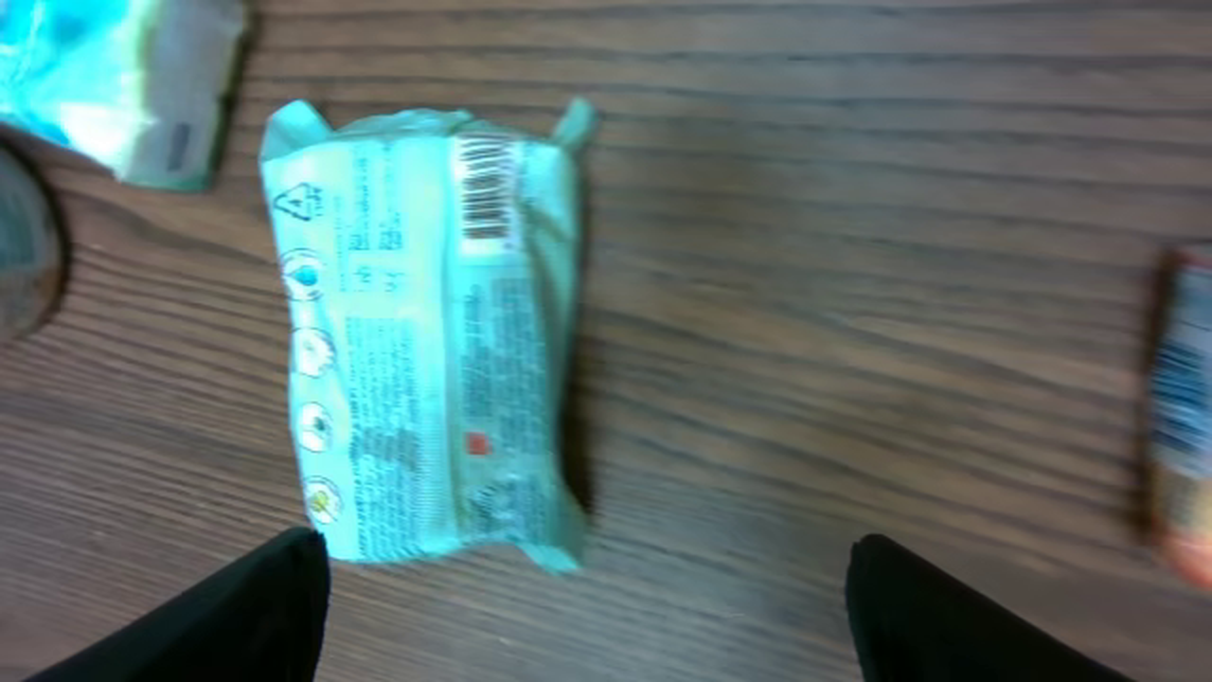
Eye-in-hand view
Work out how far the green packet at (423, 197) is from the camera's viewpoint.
13.9 centimeters

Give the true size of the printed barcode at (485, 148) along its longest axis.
2.4 centimeters

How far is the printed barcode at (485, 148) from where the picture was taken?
13.8 centimeters

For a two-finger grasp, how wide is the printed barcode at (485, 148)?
1.1 centimeters

